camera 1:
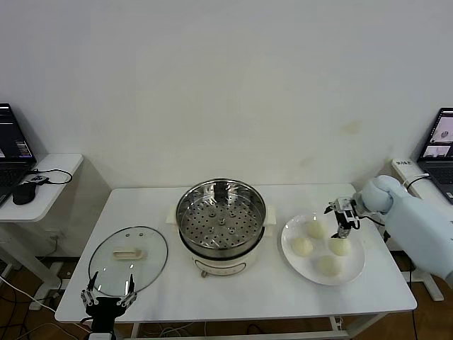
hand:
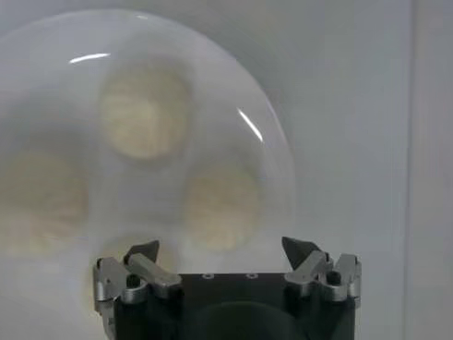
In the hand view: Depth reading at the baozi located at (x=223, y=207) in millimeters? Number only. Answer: 301
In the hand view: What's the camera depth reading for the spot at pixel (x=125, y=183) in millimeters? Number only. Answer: 268
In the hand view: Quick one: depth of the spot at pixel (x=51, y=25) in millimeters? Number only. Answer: 226
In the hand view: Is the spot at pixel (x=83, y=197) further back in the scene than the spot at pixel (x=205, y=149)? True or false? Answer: false
